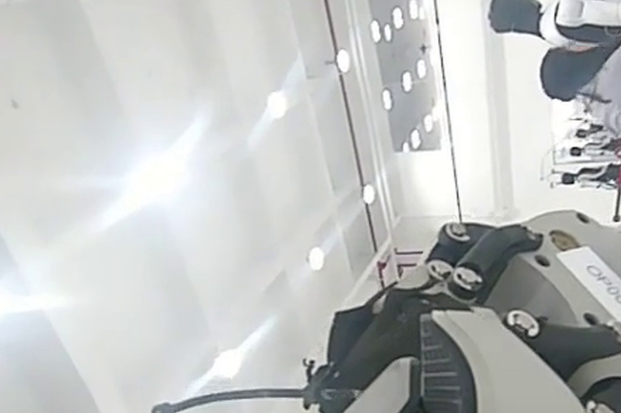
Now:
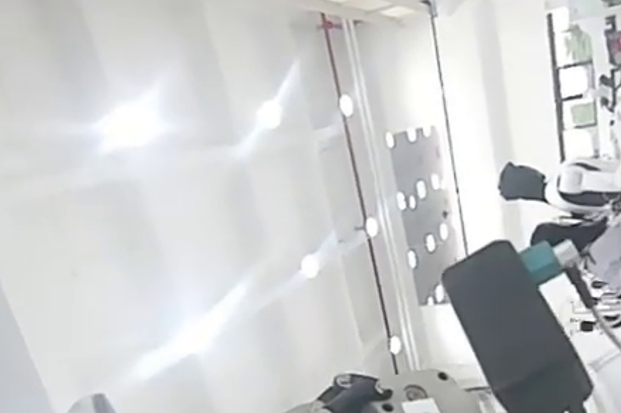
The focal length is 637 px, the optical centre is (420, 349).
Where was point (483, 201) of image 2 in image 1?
[465, 35]
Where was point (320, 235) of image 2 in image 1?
[286, 68]
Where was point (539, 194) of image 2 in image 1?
[533, 26]
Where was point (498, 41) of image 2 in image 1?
out of view
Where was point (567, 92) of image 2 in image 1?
out of view
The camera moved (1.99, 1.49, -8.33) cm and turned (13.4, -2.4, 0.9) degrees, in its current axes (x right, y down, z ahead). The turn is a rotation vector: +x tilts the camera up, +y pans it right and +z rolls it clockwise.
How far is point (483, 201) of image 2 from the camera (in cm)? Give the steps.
In image 1: (465, 35)
Lens distortion: small
Corrected for the turn = (465, 35) rotated by (-13.4, 2.4, -0.9) degrees = (484, 202)
Parallax in x = 484 − 483 = 1 px, too small to triangulate
Depth by eye ≈ 702.1 cm
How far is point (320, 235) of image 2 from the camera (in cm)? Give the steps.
In image 1: (286, 68)
Lens distortion: small
Corrected for the turn = (286, 68) rotated by (-13.4, 2.4, -0.9) degrees = (319, 235)
Parallax in x = 319 − 320 = -1 px, too small to triangulate
Depth by eye ≈ 691.2 cm
